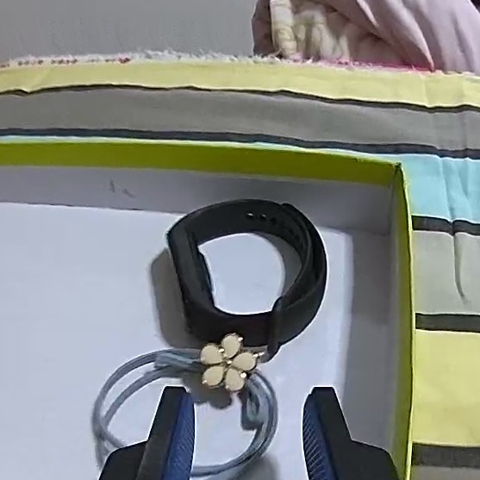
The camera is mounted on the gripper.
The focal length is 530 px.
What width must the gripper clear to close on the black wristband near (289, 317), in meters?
I'd put it at 0.050 m.
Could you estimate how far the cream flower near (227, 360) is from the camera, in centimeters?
Estimated at 15.3 cm.
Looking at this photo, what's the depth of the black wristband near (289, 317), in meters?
0.164 m or so.
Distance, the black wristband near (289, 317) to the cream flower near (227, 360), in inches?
Estimated: 1.0 in.
